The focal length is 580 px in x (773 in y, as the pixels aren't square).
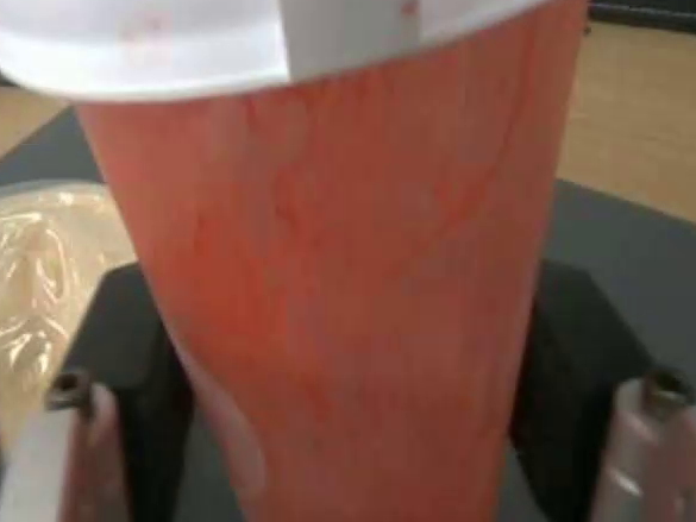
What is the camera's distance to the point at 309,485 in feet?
0.289

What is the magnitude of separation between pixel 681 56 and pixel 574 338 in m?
0.325

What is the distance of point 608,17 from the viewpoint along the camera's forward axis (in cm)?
39.7

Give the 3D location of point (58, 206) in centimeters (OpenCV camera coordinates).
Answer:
(-12.4, -1.8, 23.4)

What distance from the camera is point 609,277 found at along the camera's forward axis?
0.873ft

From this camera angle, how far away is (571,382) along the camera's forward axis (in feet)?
0.324

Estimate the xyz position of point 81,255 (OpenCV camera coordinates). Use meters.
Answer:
(-0.108, -0.002, 0.223)

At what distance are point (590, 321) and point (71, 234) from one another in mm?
201

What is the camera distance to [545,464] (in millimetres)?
105

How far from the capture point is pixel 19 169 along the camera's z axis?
0.380 metres

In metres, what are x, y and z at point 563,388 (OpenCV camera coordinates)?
(0.036, 0.016, 0.101)

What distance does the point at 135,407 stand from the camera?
8.8cm

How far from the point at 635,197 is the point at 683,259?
37mm

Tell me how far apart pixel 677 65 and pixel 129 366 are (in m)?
0.367

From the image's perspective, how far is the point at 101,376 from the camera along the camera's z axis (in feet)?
0.296

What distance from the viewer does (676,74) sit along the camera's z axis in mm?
354
